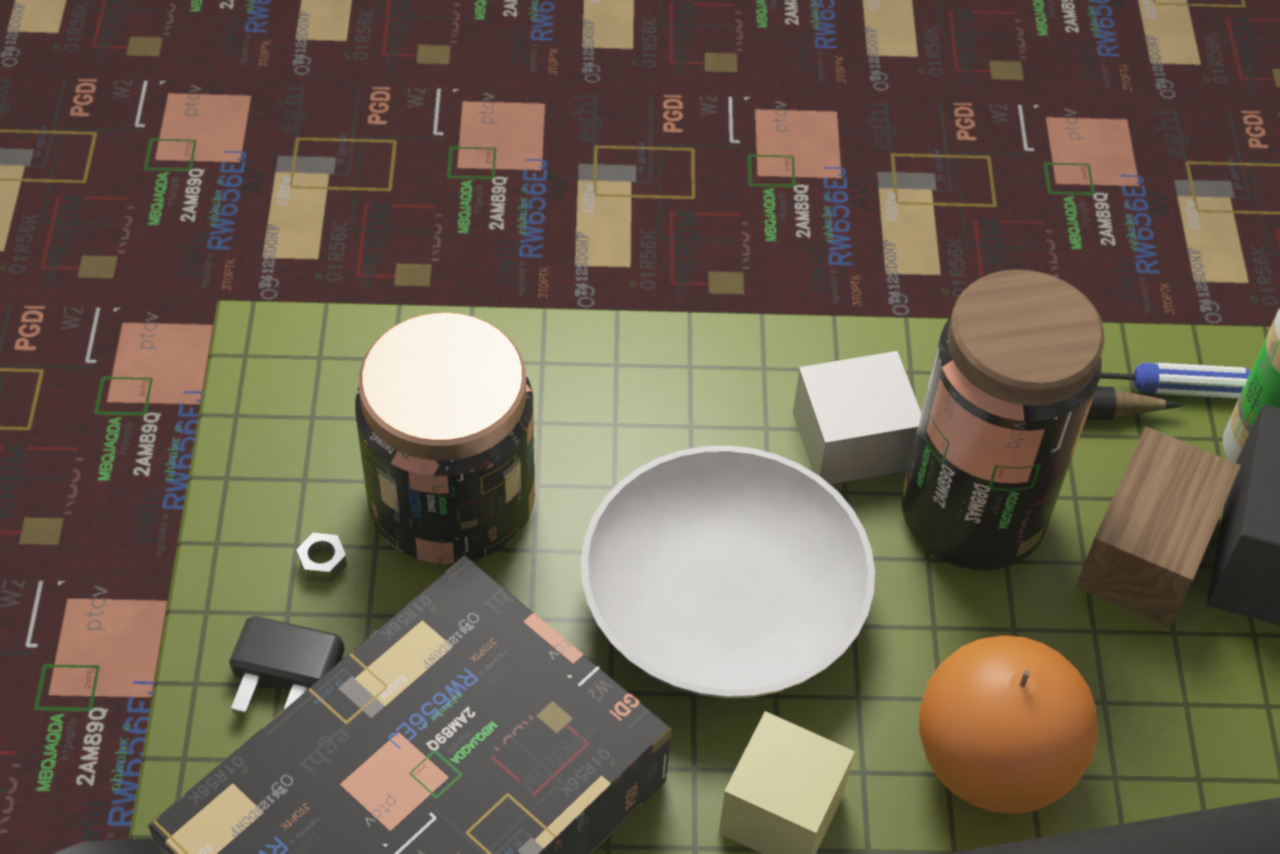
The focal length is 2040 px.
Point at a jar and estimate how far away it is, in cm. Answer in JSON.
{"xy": [446, 437], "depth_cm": 85.7}
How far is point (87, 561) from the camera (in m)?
1.78
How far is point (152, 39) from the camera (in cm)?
216.7
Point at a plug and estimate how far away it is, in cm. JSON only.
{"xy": [281, 658], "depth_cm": 88.5}
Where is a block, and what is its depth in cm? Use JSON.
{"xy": [1157, 526], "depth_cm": 90.8}
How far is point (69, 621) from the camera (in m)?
1.75
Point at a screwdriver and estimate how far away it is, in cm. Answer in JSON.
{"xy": [1186, 379], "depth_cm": 99.2}
